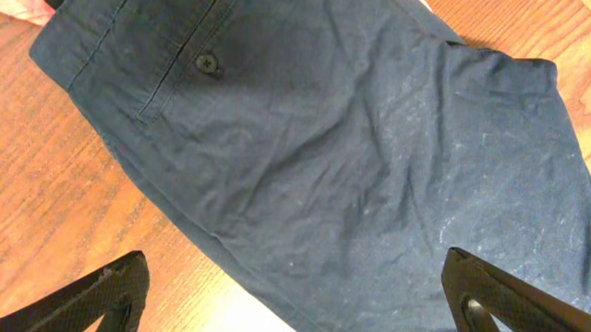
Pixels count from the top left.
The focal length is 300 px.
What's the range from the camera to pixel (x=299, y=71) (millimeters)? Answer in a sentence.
The range from the camera to pixel (x=299, y=71) is 241mm.
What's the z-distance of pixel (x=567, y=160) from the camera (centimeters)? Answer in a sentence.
From the lens, pixel (x=567, y=160) is about 25.9cm away.
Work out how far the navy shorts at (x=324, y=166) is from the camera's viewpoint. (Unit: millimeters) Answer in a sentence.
The depth of the navy shorts at (x=324, y=166) is 249mm.
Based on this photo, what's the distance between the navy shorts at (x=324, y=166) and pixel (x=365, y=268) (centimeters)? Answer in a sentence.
A straight line from the navy shorts at (x=324, y=166) to pixel (x=365, y=268) would be 9.6cm long.
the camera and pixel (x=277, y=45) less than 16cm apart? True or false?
False.
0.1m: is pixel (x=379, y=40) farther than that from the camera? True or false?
True.
